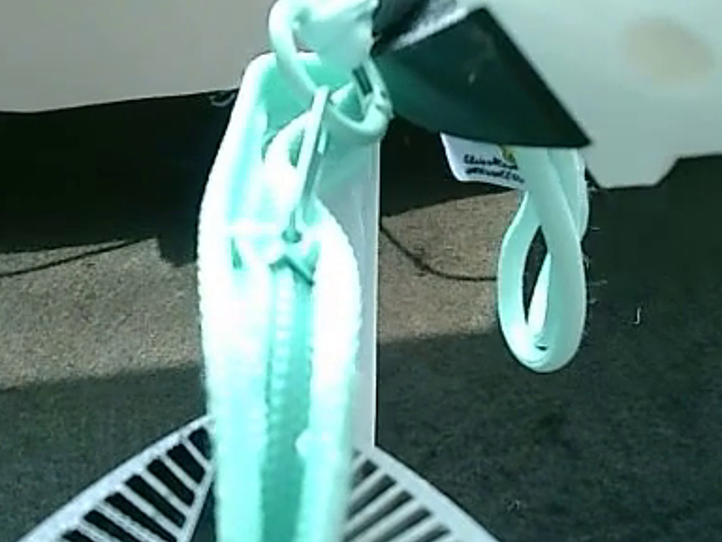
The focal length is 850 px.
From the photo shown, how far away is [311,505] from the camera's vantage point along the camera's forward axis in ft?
0.316

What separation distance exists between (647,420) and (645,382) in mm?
19

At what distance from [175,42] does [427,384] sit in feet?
0.652

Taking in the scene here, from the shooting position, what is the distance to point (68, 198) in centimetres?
46.4

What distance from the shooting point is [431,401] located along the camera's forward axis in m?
0.360

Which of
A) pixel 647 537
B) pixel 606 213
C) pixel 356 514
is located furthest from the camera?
pixel 606 213

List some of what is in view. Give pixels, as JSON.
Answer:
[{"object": "mint loop strap", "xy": [542, 275]}, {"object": "slider", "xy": [301, 207]}]

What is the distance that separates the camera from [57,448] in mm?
356

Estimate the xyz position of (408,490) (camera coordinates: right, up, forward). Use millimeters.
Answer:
(6, -28, 108)

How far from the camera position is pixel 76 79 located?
403 millimetres

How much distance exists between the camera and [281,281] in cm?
10.8

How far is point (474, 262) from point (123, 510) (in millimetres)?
328

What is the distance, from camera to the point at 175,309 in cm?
40.9

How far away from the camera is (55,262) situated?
43.4 centimetres

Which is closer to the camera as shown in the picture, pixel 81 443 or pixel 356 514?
pixel 356 514

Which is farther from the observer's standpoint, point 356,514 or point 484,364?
point 484,364

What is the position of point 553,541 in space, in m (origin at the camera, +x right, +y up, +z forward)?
(0.071, -0.100, 0.315)

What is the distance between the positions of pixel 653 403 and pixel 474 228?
12.5cm
